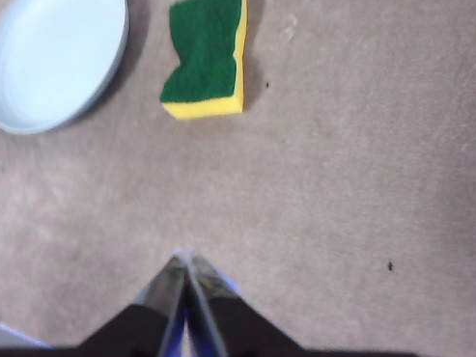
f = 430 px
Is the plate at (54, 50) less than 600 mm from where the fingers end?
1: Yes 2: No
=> 1
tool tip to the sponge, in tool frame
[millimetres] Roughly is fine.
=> 14 mm to the right; 17 mm up; 228 mm forward.
